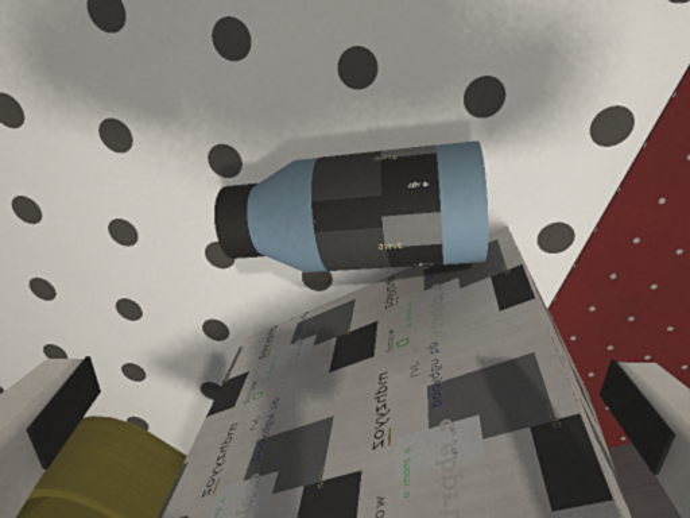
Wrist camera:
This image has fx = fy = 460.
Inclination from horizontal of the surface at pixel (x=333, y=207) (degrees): 30
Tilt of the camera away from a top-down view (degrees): 32
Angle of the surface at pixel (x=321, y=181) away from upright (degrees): 33
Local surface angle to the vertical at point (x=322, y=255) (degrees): 72
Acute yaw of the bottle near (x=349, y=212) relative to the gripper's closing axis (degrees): 8
